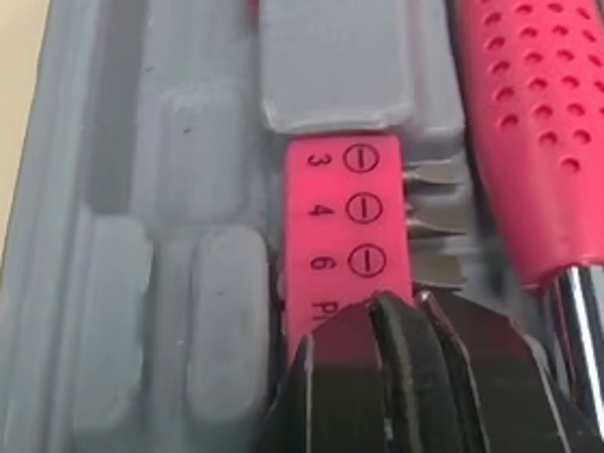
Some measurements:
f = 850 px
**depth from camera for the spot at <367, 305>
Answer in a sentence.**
The camera sees the spot at <367, 305> at a depth of 9.6 cm.

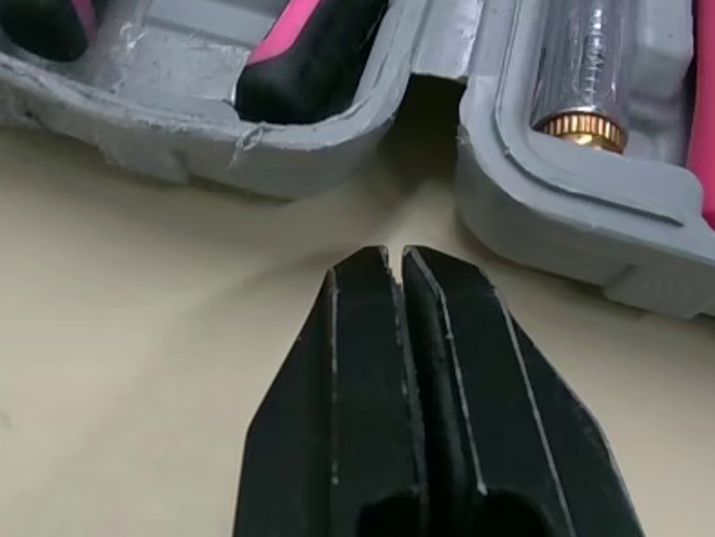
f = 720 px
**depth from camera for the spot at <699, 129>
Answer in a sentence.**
The camera sees the spot at <699, 129> at a depth of 11.3 cm.

